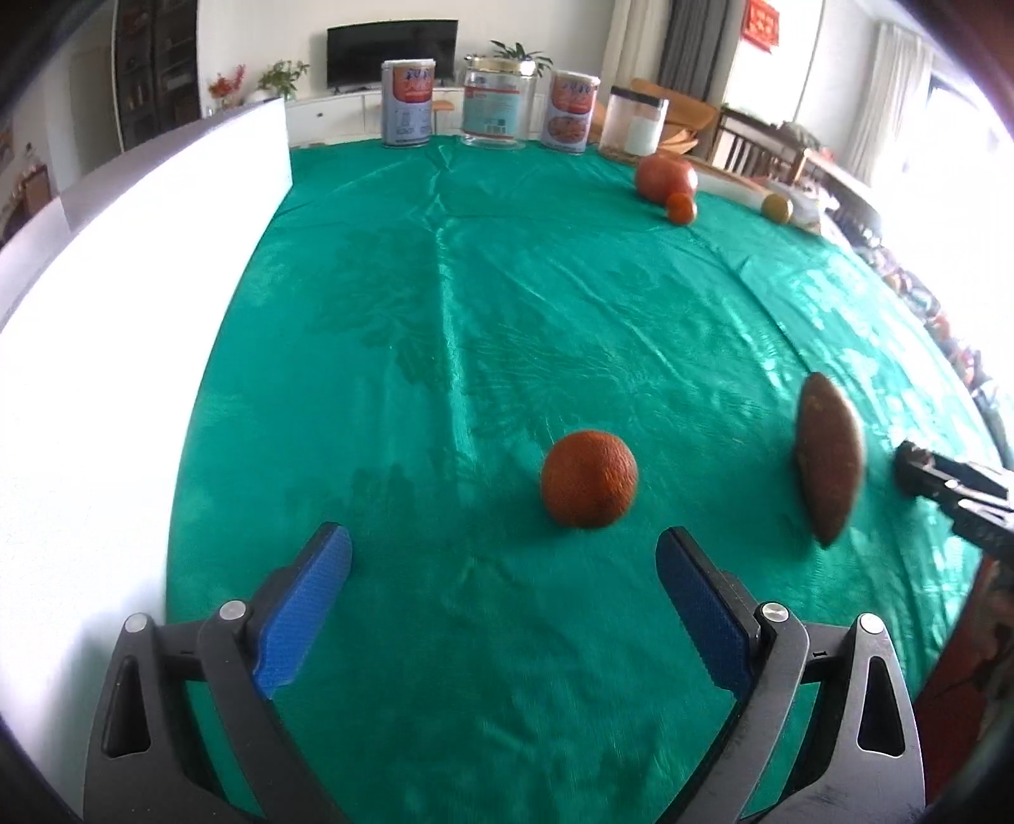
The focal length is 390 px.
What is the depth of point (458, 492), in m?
0.131
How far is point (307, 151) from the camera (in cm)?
39.0
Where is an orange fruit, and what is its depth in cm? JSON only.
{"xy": [589, 470], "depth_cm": 10.9}
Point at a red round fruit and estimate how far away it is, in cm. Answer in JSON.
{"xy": [660, 175], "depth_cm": 31.5}
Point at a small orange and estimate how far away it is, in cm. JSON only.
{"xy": [681, 207], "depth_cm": 30.1}
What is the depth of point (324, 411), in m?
0.145
